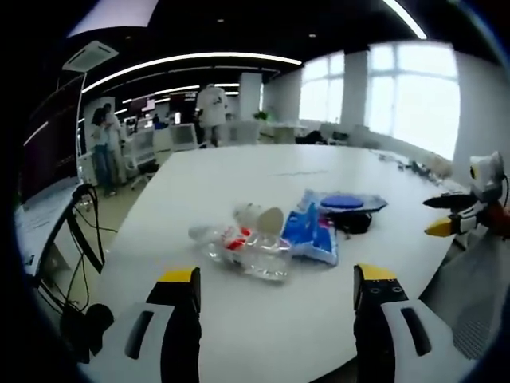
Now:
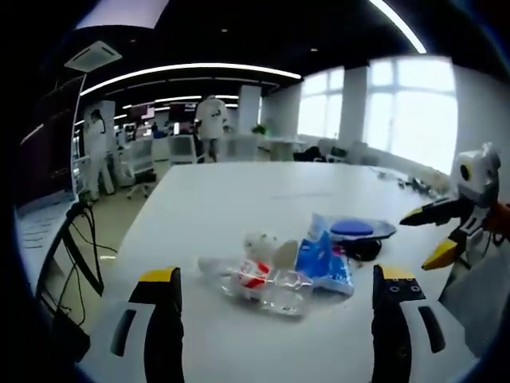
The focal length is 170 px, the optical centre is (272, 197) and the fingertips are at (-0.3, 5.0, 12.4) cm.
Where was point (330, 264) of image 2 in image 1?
[314, 233]
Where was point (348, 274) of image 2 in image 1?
[334, 245]
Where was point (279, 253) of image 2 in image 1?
[262, 219]
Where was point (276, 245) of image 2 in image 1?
[259, 211]
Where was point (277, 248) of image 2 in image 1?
[260, 214]
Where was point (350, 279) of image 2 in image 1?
[335, 250]
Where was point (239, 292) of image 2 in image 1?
[223, 255]
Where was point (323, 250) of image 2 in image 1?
[310, 220]
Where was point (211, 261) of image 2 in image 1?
[201, 228]
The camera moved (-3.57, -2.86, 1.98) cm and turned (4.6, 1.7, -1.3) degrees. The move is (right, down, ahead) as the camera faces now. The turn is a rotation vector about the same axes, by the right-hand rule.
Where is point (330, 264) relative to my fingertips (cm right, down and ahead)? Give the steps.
Match in image 1: (314, 233)
Lens distortion: too large to triangulate
Depth by eye ~ 27.0 cm
Right of the camera ~ 10.2 cm
Down from the camera ~ 11.8 cm
Offset = (right, down, depth) - fingertips = (10.2, 11.8, 27.0) - (-0.3, 5.0, 12.4) = (10.5, 6.8, 14.6) cm
Between the fingers? no
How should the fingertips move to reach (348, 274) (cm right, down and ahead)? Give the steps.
Match in image 1: (334, 245)
Lens distortion: too large to triangulate
Depth by eye ~ 26.9 cm
Right of the camera ~ 14.2 cm
Down from the camera ~ 14.4 cm
Offset = (right, down, depth) - fingertips = (14.2, 14.4, 26.9) - (-0.3, 5.0, 12.4) = (14.5, 9.4, 14.5) cm
Between the fingers? no
